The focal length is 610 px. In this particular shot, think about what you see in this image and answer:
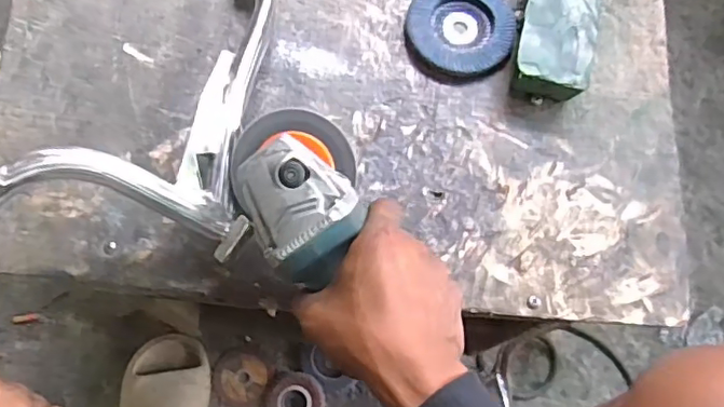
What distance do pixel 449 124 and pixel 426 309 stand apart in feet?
0.734

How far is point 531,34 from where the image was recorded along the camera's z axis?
21.66 inches

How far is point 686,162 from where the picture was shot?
1.086 metres

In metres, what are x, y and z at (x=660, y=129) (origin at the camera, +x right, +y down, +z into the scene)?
(0.266, -0.065, 0.568)

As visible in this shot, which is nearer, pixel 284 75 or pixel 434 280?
pixel 434 280

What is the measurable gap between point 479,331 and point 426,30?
31.0cm

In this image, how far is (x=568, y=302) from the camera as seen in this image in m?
0.505

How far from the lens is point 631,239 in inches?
20.83

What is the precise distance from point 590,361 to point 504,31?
0.563m

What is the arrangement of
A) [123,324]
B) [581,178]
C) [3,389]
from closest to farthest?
[3,389]
[581,178]
[123,324]

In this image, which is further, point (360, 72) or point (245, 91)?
point (360, 72)

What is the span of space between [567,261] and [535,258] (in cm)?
2.6

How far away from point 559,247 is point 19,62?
50.4 cm

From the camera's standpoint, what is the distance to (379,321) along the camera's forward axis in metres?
0.357

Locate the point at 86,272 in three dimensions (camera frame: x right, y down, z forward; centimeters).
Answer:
(-22.6, 5.7, 49.1)

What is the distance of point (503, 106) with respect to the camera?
56.1 centimetres

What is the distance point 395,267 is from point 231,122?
0.630 feet

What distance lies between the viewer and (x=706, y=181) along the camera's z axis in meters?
1.062

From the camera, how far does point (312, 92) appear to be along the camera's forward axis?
552mm

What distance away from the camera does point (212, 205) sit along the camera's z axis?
473mm

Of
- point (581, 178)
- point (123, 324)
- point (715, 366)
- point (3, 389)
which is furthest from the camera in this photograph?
point (123, 324)

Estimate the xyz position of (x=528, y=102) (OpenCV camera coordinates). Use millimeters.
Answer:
(147, -89, 564)

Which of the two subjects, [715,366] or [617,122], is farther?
[617,122]
